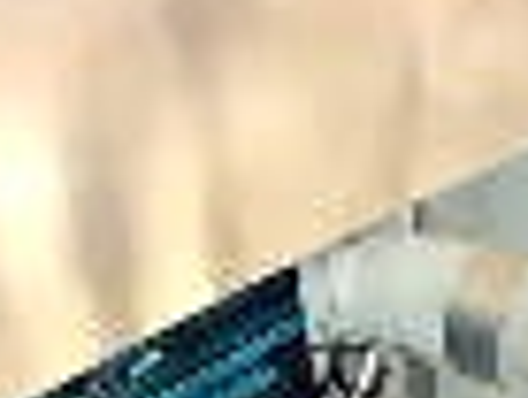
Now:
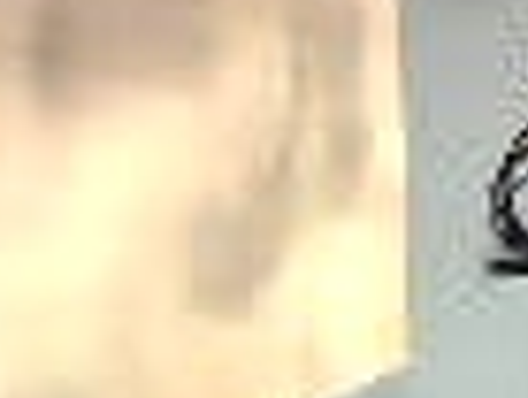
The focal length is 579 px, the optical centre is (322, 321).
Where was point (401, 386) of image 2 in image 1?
out of view
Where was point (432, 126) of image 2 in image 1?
out of view
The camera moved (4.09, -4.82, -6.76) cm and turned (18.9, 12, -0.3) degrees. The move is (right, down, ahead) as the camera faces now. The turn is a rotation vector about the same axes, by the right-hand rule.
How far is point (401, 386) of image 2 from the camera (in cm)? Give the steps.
Same point in image 1: out of view, so can't triangulate
Depth by eye: about 136.0 cm
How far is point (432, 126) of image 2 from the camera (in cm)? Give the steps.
Same point in image 1: out of view, so can't triangulate
Depth by eye: about 117.6 cm
